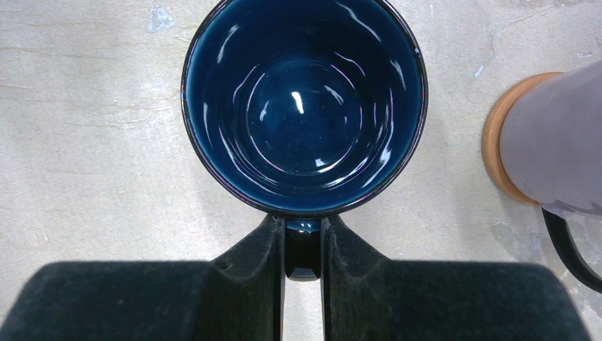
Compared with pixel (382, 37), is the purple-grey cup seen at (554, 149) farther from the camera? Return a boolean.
True
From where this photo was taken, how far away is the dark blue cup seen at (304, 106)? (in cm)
15.8 centimeters
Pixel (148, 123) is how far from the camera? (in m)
0.204 meters
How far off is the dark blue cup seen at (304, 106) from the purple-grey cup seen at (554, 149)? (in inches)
5.1 inches
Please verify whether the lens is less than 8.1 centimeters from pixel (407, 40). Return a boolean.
False
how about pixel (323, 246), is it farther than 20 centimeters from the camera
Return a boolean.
False
